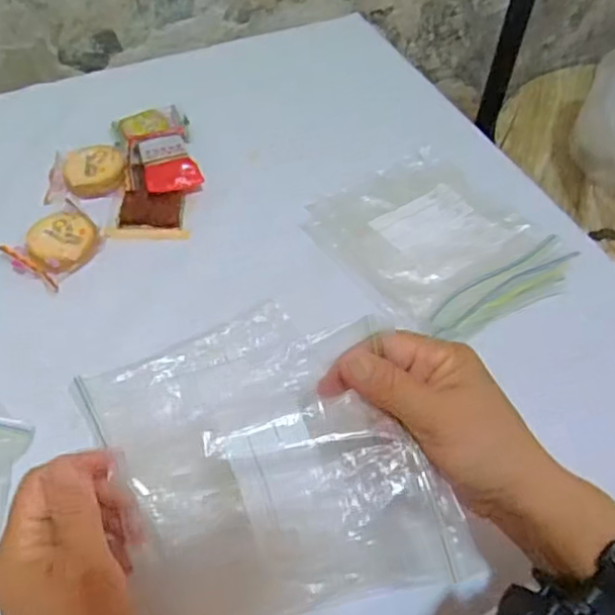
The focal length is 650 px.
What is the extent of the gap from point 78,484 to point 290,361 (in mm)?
179

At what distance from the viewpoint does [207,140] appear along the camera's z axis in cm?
58.7

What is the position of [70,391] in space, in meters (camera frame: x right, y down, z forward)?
(-0.154, 0.054, 0.424)

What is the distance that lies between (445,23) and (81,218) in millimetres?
706

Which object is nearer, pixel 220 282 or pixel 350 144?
pixel 220 282

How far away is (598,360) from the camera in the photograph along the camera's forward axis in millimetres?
470

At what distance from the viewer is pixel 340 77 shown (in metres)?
0.640

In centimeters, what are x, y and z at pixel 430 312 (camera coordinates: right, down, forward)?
(8.9, 0.4, 47.1)

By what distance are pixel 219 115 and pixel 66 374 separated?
292 mm

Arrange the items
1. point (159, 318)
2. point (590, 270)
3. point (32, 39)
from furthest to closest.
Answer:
1. point (32, 39)
2. point (590, 270)
3. point (159, 318)

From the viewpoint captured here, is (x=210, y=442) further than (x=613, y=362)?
No

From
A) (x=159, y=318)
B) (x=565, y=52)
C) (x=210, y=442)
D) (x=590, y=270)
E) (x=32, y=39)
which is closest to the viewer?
(x=210, y=442)

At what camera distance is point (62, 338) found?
452mm

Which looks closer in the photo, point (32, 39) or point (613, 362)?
point (613, 362)

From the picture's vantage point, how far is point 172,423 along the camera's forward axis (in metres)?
0.412

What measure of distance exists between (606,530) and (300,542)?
0.142 meters

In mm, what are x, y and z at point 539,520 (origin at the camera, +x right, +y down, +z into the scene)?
(108, 99, 305)

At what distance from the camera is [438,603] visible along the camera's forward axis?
0.369 meters

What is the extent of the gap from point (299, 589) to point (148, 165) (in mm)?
362

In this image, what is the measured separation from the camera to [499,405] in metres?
0.320

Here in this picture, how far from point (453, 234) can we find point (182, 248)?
8.49 inches

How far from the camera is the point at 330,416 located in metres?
0.322

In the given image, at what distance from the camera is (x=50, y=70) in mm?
790
